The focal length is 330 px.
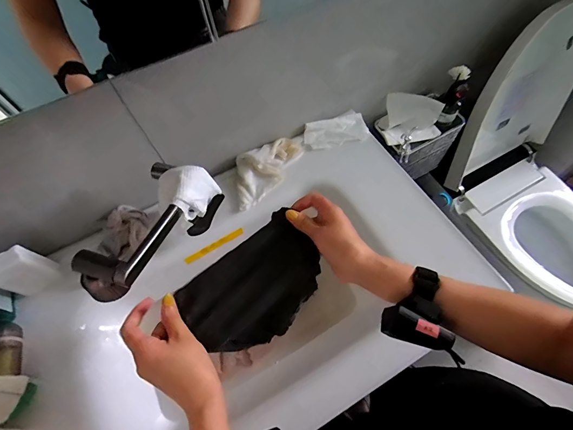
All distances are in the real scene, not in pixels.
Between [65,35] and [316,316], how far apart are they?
28.85 inches

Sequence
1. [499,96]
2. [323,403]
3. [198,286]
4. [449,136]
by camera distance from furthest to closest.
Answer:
[499,96]
[449,136]
[323,403]
[198,286]

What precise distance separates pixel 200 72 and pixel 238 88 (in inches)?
3.08

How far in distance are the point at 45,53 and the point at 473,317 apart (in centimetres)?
77.5

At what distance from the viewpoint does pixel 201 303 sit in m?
0.388

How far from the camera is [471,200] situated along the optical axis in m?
1.029

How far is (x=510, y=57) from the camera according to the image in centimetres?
85.4

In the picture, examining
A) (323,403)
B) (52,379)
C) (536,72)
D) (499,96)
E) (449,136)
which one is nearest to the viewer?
(323,403)

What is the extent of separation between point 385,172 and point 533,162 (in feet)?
2.548

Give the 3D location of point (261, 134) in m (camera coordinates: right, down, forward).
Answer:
(-0.052, -0.171, 0.689)

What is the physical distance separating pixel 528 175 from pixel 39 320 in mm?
1344

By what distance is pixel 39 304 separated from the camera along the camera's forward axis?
567 mm

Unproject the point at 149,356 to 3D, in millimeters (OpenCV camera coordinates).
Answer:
(-138, 144, 335)

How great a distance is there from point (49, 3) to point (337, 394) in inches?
31.88

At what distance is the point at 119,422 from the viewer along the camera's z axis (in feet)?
1.623

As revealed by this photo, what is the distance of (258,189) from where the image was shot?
0.645 m

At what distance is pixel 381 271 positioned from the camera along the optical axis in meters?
0.367

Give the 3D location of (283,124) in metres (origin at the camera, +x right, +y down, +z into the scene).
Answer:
(-0.004, -0.193, 0.695)

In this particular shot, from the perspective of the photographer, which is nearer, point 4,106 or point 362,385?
point 362,385

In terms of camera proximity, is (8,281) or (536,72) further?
(536,72)

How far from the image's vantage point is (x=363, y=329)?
53.4 cm

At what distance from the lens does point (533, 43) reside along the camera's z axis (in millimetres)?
799

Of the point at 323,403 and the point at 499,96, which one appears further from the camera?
the point at 499,96
